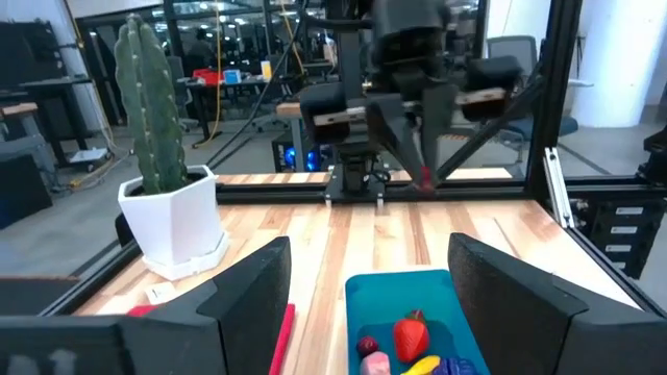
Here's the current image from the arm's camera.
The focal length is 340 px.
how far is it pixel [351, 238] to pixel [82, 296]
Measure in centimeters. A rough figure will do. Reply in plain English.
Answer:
Straight line: 41 centimetres.
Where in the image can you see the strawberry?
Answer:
[410, 335]
